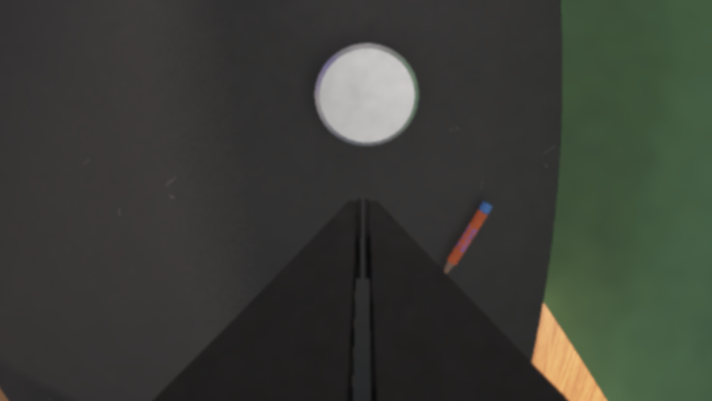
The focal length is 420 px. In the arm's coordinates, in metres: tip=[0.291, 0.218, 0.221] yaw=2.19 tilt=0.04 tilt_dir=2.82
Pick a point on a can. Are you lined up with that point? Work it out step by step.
Can: pixel (366, 93)
Spot straight below the gripper: (354, 97)
Gap right in the image ~ 0.010 m
Gap up in the image ~ 0.003 m
Image right, in the arm's axes = (cos(yaw), sin(yaw)) = (cos(2.19), sin(2.19)) = (-0.580, 0.814)
Image up, in the arm's axes = (-sin(yaw), cos(yaw)) = (-0.814, -0.580)
Move = gap right * image right + gap up * image up = 0.010 * (-0.580, 0.814) + 0.003 * (-0.814, -0.580) = (-0.008, 0.006) m
New position = tip + move = (0.291, 0.218) + (-0.008, 0.006) = (0.283, 0.224) m
Distance to move = sqrt((-0.008)**2 + 0.006**2) = 0.010 m
Lined up (within 0.02 m)? 0.010 < 0.02, so yes
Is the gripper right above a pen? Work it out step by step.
Pen: pixel (468, 235)
Spot straight below the gripper: (354, 97)
Gap right in the image ~ 0.113 m
Gap up in the image ~ -0.139 m
Image right, in the arm's axes = (cos(yaw), sin(yaw)) = (cos(2.19), sin(2.19)) = (-0.580, 0.814)
Image up, in the arm's axes = (-sin(yaw), cos(yaw)) = (-0.814, -0.580)
Move = gap right * image right + gap up * image up = 0.113 * (-0.580, 0.814) + (-0.139) * (-0.814, -0.580) = (0.048, 0.173) m
New position = tip + move = (0.291, 0.218) + (0.048, 0.173) = (0.339, 0.391) m
Distance to move = sqrt(0.048**2 + 0.173**2) = 0.180 m
Lined up (within 0.02 m)? 0.180 >= 0.02, so no
